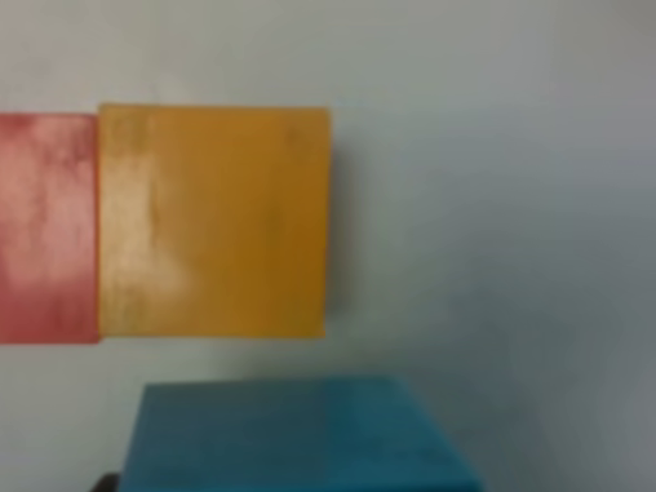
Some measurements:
the orange block at [215, 193] width (real): 4.1 centimeters
